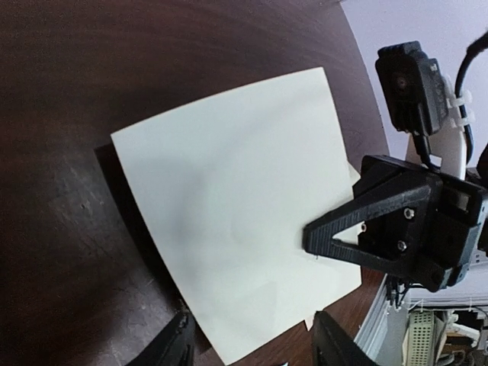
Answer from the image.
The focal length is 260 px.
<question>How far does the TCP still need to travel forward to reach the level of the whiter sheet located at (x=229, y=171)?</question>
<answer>4.4 centimeters</answer>
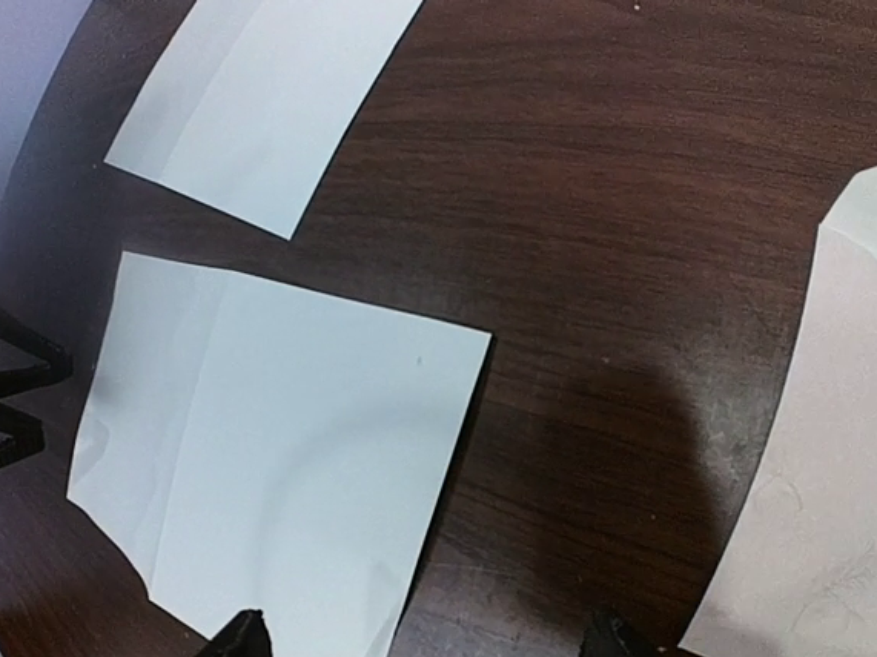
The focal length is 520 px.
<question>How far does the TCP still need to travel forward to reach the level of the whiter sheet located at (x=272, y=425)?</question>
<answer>8.9 centimeters</answer>
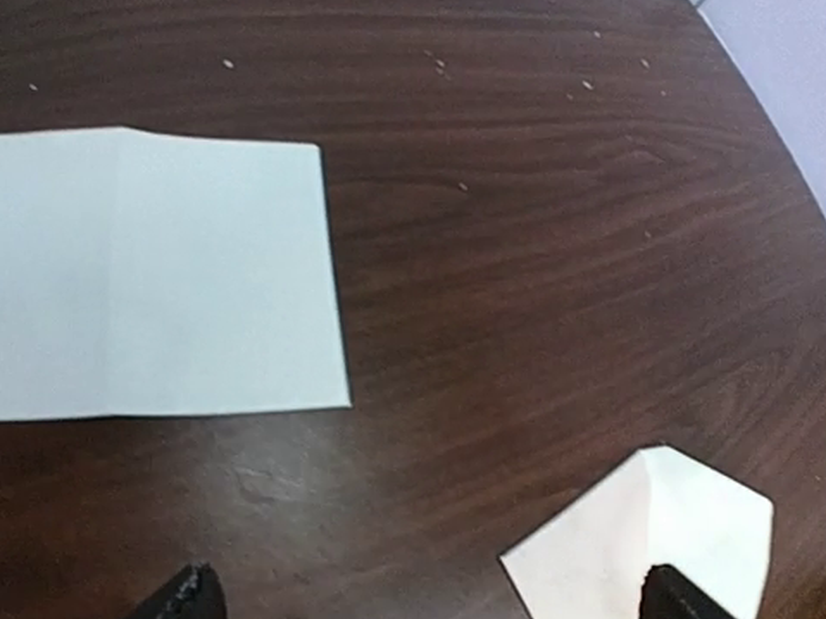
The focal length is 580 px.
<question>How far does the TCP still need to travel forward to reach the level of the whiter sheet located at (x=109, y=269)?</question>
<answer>15.4 centimeters</answer>
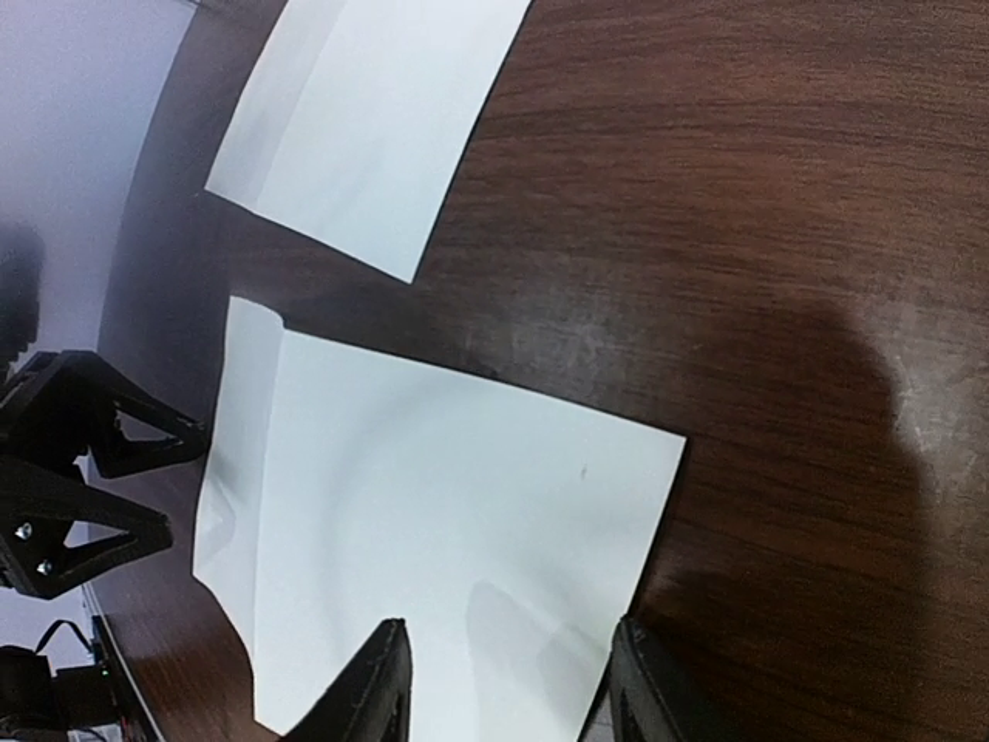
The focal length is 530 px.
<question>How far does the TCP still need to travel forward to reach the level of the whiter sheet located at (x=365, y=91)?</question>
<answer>13.5 centimeters</answer>
